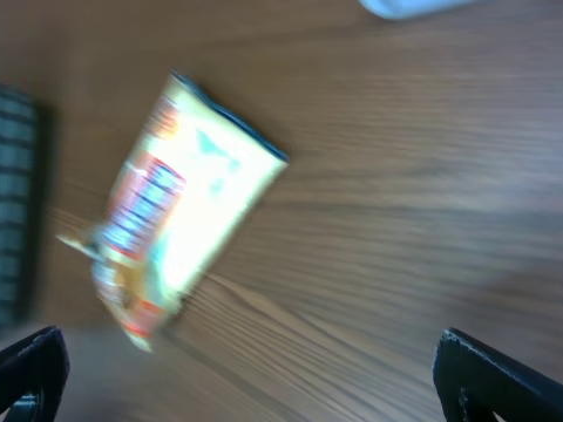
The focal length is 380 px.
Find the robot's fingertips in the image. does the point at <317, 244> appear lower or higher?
In the image, the point at <317, 244> appears higher than the robot's fingertips.
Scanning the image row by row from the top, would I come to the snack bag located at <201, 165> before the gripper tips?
Yes.
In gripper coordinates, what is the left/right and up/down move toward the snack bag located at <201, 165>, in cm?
The in-plane displacement from the gripper axis to the snack bag located at <201, 165> amounts to 4.1 centimetres to the left and 2.7 centimetres down.
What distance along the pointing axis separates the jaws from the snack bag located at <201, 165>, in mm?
231 millimetres more.
